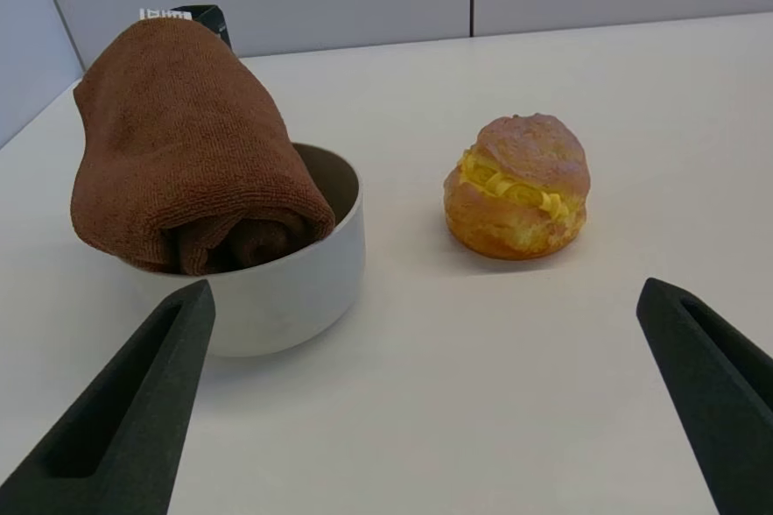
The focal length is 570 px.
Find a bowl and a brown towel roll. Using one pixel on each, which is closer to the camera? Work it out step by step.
Bowl: pixel (283, 299), depth ≈ 22.2 cm
Brown towel roll: pixel (197, 200), depth ≈ 19.8 cm
Compare the depths: 19.8 < 22.2
Closer: brown towel roll
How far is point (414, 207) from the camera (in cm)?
33.5
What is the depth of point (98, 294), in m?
0.299
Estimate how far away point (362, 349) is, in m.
0.250
